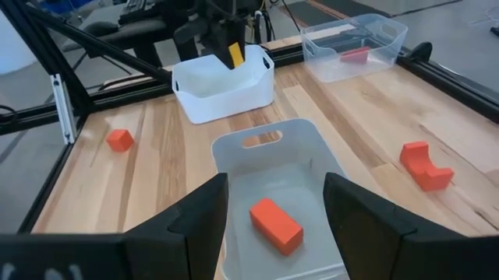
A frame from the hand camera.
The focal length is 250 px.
<question>If the photo were read like a map with north at the top, which of the red block near (355, 55) or the orange block near (276, 225) would be further north?</question>
<answer>the red block</answer>
<question>Suppose the red block near (355, 55) is moved to where the orange block near (276, 225) now sits. Which way does it go in the image, left or right?</question>
<answer>left</answer>
<question>Which half of the picture (right or left) would you mask so that the red block near (355, 55) stays visible?</question>
<answer>left</answer>
<question>Would the red block near (355, 55) need a longer hook than the orange block near (276, 225) to pull it in to the camera?</question>
<answer>yes</answer>
<question>With depth measured from the camera, does `depth(the red block near (355, 55)) < depth(the orange block near (276, 225))` hold?</question>
<answer>no</answer>
